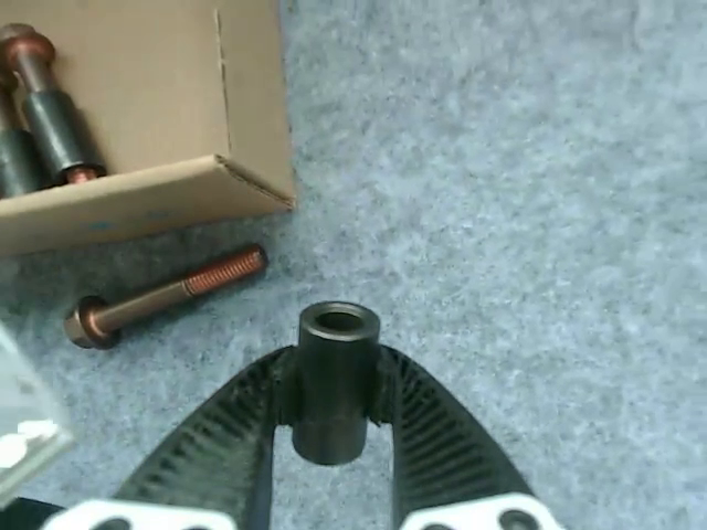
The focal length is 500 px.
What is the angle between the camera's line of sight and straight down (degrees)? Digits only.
16
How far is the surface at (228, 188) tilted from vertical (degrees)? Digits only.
0
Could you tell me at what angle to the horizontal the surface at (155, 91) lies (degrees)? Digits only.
1
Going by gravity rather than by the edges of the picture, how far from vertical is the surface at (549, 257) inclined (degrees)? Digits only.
90
